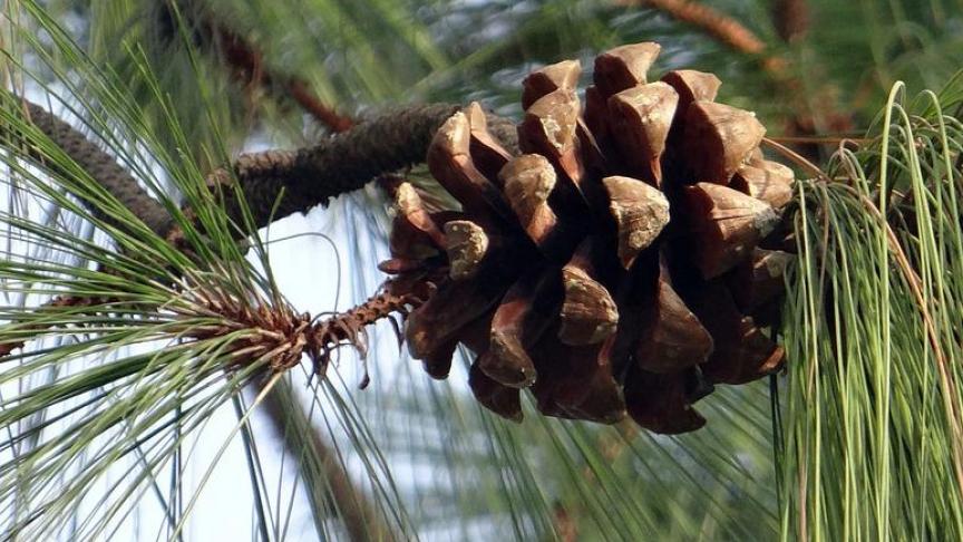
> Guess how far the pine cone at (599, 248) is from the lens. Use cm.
Maybe 46.8cm.
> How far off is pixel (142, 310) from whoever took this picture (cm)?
49.6cm.
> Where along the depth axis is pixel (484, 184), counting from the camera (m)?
That's 0.475m.
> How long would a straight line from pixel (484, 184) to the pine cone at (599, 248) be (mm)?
Best guess: 32mm.
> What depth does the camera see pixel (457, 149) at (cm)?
About 47.3cm.
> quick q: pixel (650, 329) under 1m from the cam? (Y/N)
Y
